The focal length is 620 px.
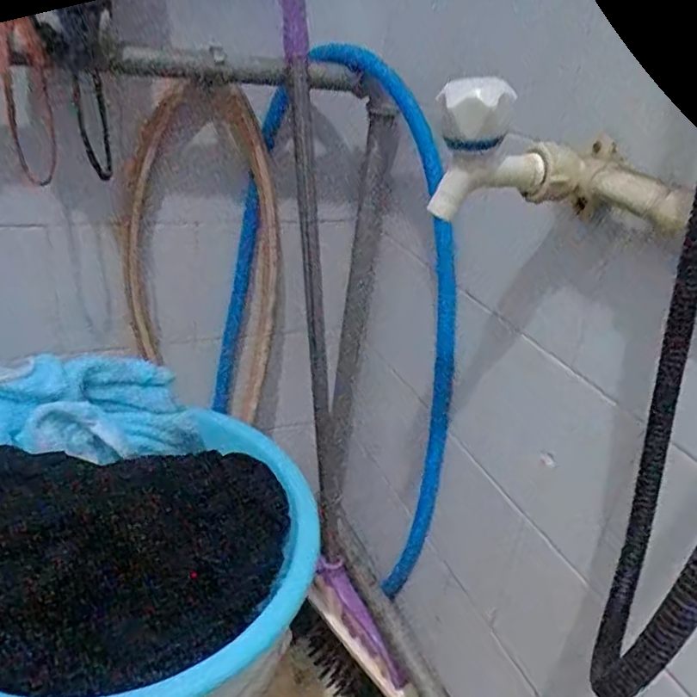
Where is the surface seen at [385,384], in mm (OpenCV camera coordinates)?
(45, 43, 743)

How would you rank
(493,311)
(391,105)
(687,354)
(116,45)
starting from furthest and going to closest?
(391,105), (493,311), (116,45), (687,354)

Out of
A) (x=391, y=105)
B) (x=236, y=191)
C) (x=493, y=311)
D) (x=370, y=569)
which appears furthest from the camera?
(x=370, y=569)

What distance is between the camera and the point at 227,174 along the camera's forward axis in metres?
0.693

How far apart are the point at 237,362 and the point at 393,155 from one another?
31.4cm

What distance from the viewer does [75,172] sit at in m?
0.466

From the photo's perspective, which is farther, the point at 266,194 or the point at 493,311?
the point at 266,194

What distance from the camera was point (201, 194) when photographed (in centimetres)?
66.6

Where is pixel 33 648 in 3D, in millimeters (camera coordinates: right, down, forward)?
(-237, 225, 462)

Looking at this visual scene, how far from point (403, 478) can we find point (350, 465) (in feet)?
0.223

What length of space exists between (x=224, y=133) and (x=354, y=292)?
22.4cm

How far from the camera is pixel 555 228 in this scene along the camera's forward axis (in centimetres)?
46.0

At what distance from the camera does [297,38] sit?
57.5 centimetres

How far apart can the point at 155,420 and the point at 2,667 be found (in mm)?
221

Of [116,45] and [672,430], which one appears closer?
[672,430]

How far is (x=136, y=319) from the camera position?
29.55 inches

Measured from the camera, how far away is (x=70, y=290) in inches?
27.14

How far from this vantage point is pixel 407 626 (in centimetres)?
75.1

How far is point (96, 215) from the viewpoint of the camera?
0.561m

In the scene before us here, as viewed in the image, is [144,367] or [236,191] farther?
[236,191]

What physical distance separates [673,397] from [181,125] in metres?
0.494

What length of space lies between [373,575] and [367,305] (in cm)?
35.3

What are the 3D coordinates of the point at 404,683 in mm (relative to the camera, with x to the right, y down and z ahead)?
(70, 415, 761)
